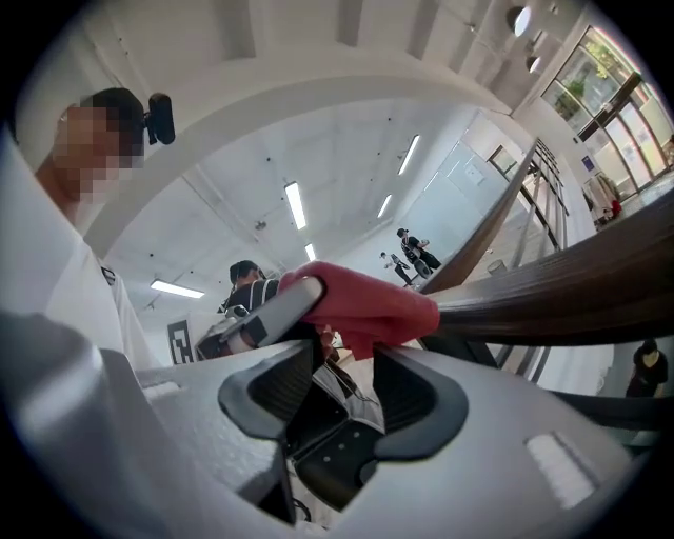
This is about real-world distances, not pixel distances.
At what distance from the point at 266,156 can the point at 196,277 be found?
287.8 centimetres

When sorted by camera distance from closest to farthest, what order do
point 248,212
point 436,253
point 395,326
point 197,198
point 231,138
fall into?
point 395,326
point 231,138
point 197,198
point 248,212
point 436,253

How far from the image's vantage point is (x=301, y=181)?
304.5 cm

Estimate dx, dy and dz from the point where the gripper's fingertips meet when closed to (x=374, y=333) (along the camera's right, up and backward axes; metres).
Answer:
(0.037, -0.007, -0.030)

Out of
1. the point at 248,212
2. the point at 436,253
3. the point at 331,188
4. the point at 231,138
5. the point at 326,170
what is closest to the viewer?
the point at 231,138

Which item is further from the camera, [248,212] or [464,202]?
[464,202]

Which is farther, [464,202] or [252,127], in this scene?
[464,202]

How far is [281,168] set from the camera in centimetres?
248.3

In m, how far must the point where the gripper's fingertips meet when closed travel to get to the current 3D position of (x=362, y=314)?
0.037

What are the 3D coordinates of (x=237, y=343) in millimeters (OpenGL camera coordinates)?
(-94, -70, -122)

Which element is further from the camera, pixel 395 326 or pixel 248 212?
pixel 248 212

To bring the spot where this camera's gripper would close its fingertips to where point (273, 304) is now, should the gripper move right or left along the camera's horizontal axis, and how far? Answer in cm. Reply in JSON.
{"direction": "left", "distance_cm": 5.1}

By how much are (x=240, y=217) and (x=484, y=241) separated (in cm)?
318.1

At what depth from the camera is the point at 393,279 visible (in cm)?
571.8

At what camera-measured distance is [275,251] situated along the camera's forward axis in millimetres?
4378

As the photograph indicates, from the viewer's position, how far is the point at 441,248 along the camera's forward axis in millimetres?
5005

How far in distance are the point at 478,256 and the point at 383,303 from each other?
490 mm

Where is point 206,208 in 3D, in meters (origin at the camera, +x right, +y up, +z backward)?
(-2.065, 0.886, -1.963)

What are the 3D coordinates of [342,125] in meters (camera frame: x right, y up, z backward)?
(0.032, 2.673, -2.464)

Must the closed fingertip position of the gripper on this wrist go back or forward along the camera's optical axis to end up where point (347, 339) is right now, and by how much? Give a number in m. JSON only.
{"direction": "forward", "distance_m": 0.047}

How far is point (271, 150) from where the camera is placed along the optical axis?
6.754 ft

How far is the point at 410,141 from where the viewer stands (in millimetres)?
3722

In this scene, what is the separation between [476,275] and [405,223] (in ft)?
13.961

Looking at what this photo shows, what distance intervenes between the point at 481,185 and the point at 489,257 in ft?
6.555

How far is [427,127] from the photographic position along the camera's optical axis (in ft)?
10.296

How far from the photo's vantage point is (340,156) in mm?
3098

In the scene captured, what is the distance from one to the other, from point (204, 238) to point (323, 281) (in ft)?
10.824
